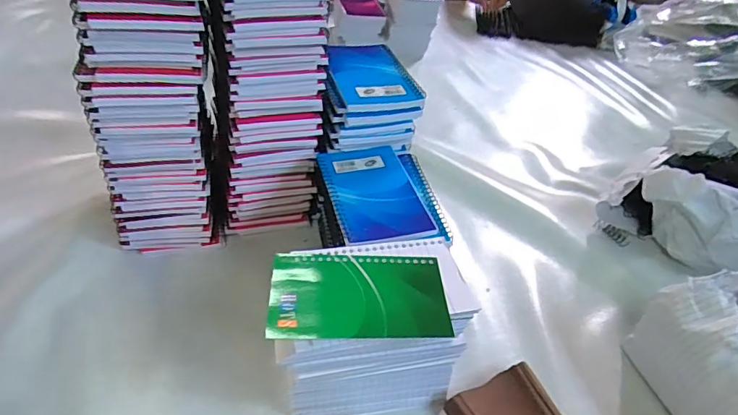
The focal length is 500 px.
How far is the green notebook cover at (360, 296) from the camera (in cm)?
37.7
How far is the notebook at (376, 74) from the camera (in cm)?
53.1
